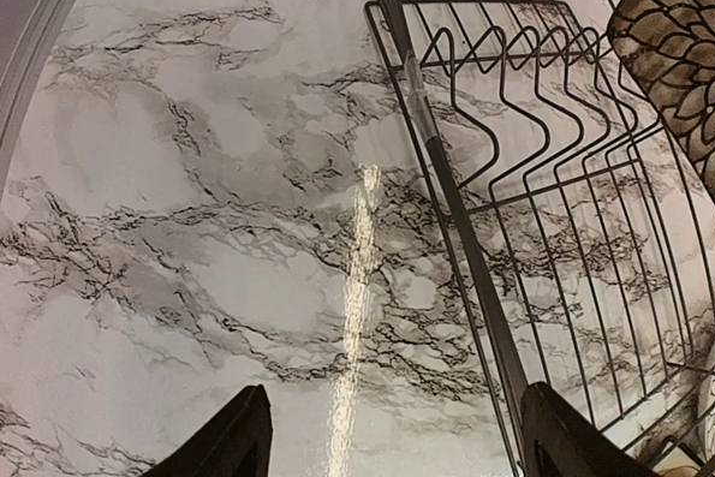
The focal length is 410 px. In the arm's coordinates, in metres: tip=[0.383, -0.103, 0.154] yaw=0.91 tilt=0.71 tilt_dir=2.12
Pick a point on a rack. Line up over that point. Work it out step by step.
Rack: pixel (602, 275)
Spot straight below the gripper: (326, 343)
Gap right in the picture ~ 0.217 m
Gap up in the picture ~ 0.035 m
Picture right, in the arm's axes = (cos(yaw), sin(yaw)) = (cos(0.91), sin(0.91)) = (0.614, 0.790)
Picture up, in the arm's axes = (-sin(yaw), cos(yaw)) = (-0.790, 0.614)
Move = gap right * picture right + gap up * picture up = 0.217 * (0.614, 0.790) + 0.035 * (-0.790, 0.614) = (0.106, 0.193) m
New position = tip + move = (0.383, -0.103) + (0.106, 0.193) = (0.489, 0.090) m
Distance to move = sqrt(0.106**2 + 0.193**2) = 0.220 m
Lined up before moving (within 0.02 m)? 0.220 >= 0.02, so no
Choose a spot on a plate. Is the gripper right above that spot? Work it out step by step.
Plate: pixel (714, 389)
Spot straight below the gripper: (326, 343)
Gap right in the picture ~ 0.392 m
Gap up in the picture ~ -0.103 m
Picture right, in the arm's axes = (cos(yaw), sin(yaw)) = (cos(0.91), sin(0.91)) = (0.614, 0.790)
Picture up, in the arm's axes = (-sin(yaw), cos(yaw)) = (-0.790, 0.614)
Move = gap right * picture right + gap up * picture up = 0.392 * (0.614, 0.790) + (-0.103) * (-0.790, 0.614) = (0.322, 0.246) m
New position = tip + move = (0.383, -0.103) + (0.322, 0.246) = (0.705, 0.143) m
Distance to move = sqrt(0.322**2 + 0.246**2) = 0.405 m
Lined up (within 0.02 m)? 0.405 >= 0.02, so no
